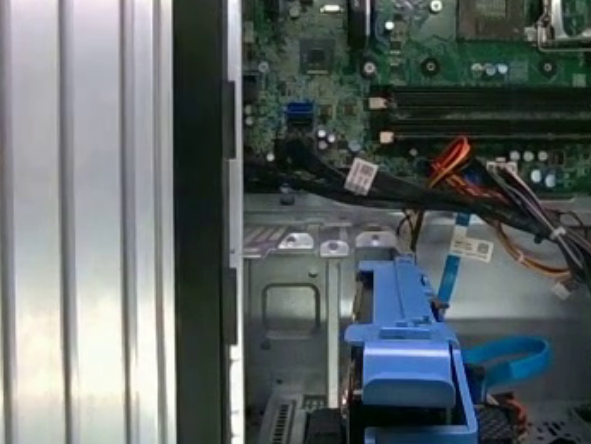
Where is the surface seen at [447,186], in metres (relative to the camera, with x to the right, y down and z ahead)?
(0.086, -0.020, 0.376)

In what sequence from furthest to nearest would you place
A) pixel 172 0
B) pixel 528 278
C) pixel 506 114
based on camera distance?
pixel 528 278, pixel 506 114, pixel 172 0

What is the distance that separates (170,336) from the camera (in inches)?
18.12

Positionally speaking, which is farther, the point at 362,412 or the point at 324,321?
the point at 324,321

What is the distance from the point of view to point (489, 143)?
0.412 m

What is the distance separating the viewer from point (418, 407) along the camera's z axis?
130 mm

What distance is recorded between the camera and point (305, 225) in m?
0.436

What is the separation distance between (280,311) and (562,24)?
0.257m

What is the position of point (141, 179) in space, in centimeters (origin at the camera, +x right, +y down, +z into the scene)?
(-9.9, -2.8, 45.1)

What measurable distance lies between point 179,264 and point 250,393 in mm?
198

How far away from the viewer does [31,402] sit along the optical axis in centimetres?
47.0

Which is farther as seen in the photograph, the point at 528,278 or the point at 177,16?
the point at 528,278

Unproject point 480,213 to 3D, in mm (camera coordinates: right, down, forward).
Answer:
(104, -5, 373)

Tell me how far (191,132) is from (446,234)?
0.617 ft

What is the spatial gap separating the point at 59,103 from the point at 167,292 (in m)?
0.141

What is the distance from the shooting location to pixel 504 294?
0.444 metres

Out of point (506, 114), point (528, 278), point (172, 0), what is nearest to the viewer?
point (172, 0)

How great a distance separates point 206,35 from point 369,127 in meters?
0.170

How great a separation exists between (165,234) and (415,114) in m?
0.180

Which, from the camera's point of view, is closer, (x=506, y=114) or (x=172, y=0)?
(x=172, y=0)

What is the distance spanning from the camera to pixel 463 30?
0.413 metres

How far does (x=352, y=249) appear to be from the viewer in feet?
0.955

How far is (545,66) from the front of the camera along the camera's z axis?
0.413 metres
